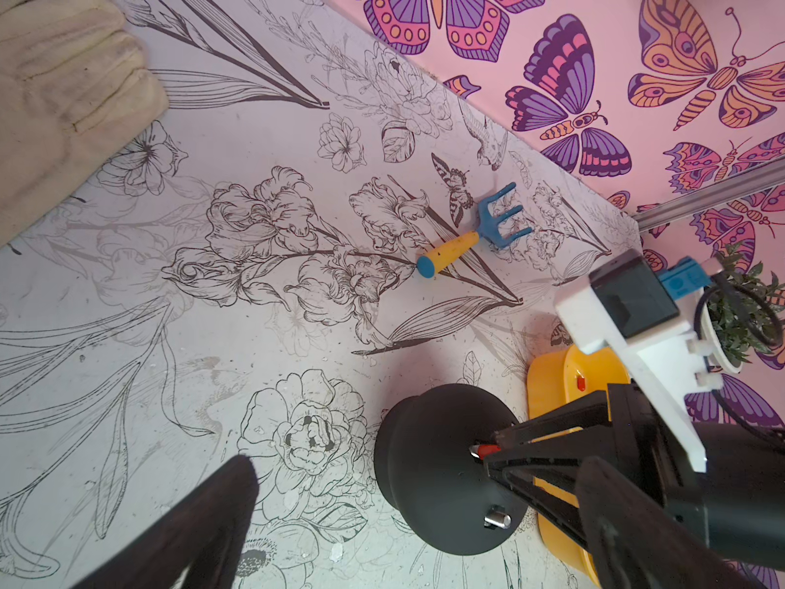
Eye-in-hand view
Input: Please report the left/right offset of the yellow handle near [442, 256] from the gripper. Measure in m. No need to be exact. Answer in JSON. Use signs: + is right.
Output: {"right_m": 0.03}
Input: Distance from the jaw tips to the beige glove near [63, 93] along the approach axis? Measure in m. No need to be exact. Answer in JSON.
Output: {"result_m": 0.19}
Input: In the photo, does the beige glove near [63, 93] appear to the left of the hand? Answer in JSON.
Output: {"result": true}
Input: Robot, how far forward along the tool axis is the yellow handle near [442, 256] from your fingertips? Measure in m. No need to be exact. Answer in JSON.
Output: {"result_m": 0.29}
